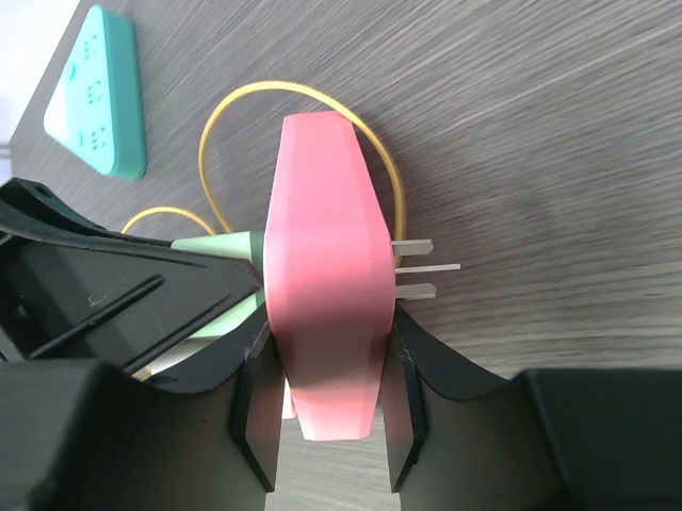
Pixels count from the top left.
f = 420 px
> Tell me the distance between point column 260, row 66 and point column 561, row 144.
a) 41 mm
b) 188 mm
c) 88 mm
b
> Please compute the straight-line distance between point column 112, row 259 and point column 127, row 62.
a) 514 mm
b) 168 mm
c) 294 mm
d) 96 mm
c
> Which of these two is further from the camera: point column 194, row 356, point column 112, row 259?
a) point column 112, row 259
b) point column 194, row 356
a
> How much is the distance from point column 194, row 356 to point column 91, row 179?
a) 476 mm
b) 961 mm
a
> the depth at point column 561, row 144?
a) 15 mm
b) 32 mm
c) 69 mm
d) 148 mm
d
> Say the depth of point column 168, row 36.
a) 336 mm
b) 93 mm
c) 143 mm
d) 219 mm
a
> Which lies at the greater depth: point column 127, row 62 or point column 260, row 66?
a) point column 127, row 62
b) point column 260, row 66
a
